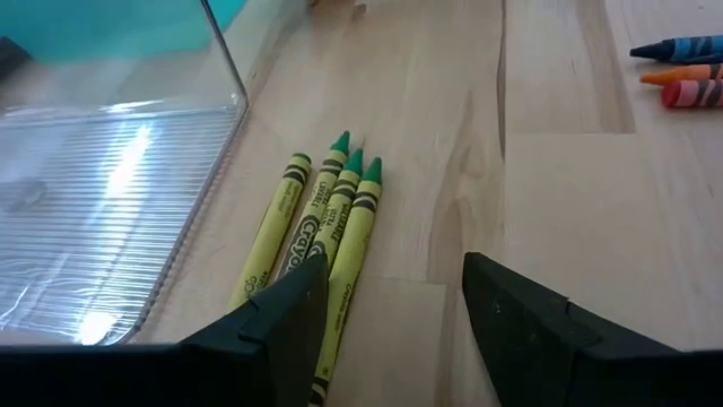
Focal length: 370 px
Operator: I need to center on the orange crayon seen at <696, 72>. Shift left or right?
(A) left
(B) right
Robot: B
Operator: Determine the lateral and vertical displacement of the end effector required to align it with the longer blue crayon seen at <694, 50> in the gripper's own frame.
(A) 11 cm left and 6 cm up
(B) 11 cm left and 6 cm down
(C) 11 cm right and 6 cm down
(D) 11 cm right and 6 cm up
Robot: D
Operator: For alignment with the red crayon seen at <686, 94>, how should the TCP move sideways and vertically in the tool frame?
(A) 10 cm right and 5 cm up
(B) 10 cm right and 5 cm down
(C) 10 cm left and 5 cm up
(D) 10 cm left and 5 cm down
Robot: A
Operator: how far do I still have to push forward to be even with the orange crayon seen at <696, 72>
Roughly is fine.
Robot: 4 cm
Operator: Distance the end effector must still advance to come level with the red crayon seen at <686, 94>?
(A) 2 cm
(B) 3 cm
(C) 7 cm
(D) 1 cm
Robot: B
